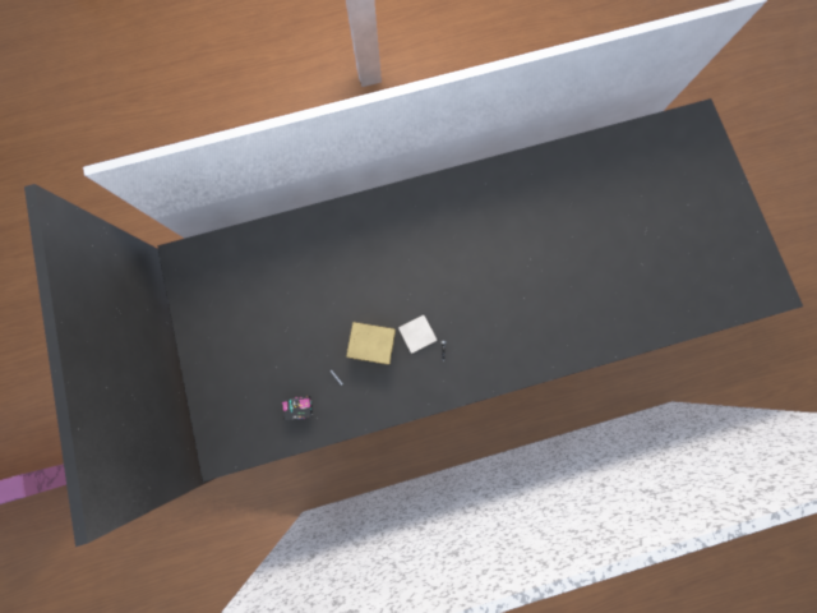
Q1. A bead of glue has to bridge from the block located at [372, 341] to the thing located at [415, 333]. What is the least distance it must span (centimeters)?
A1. 1.1

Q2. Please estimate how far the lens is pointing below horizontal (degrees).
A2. 80

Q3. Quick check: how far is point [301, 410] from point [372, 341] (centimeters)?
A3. 24.2

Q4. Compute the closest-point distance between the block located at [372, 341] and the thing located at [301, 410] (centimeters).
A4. 13.5

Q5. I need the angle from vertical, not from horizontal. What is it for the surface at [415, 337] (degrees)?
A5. 90

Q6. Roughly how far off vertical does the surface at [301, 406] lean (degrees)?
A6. 89

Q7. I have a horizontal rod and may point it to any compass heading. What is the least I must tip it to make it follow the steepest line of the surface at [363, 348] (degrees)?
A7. 7

